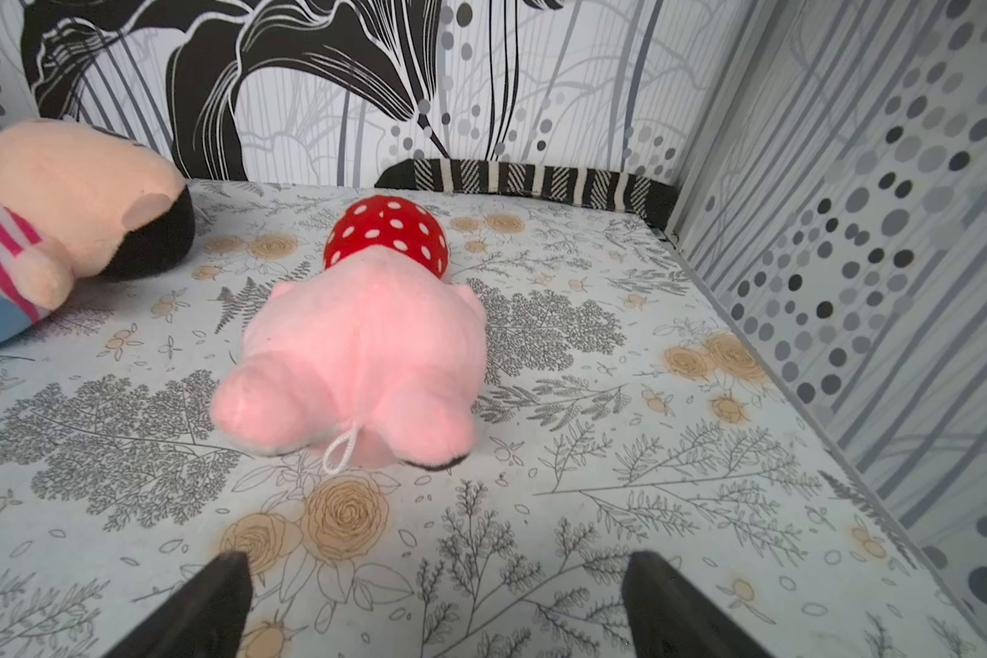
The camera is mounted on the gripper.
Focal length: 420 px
<question>sideways offset the pink pig plush at pixel (364, 353) vs gripper
Answer in cm.</question>
<answer>left 2.9 cm</answer>
<question>fingers -> the boy plush at pixel (8, 242): lateral, vertical, depth (cm)?</question>
<answer>left 24.1 cm; up 2.9 cm; forward 16.6 cm</answer>
<question>Could you estimate how far the pink pig plush at pixel (364, 353) is from the camera (cm)?</question>
<answer>15.7 cm</answer>
